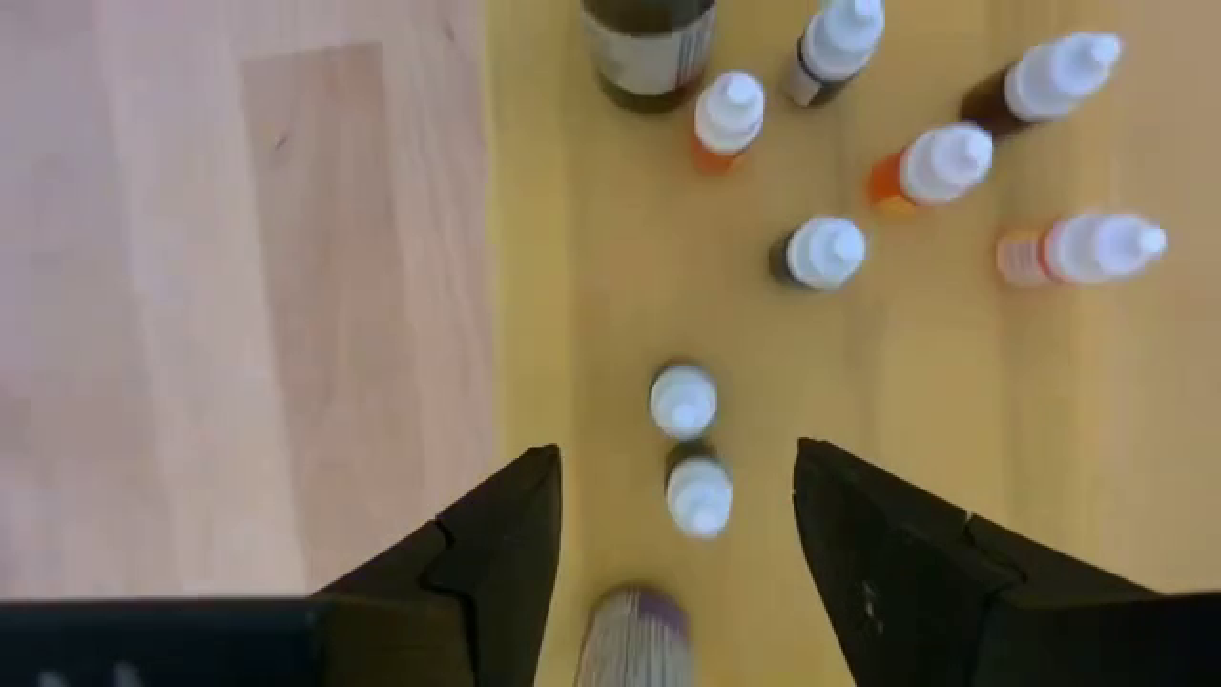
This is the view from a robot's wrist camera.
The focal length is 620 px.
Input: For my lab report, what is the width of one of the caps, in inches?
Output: 0.7
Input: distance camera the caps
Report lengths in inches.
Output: 6.1
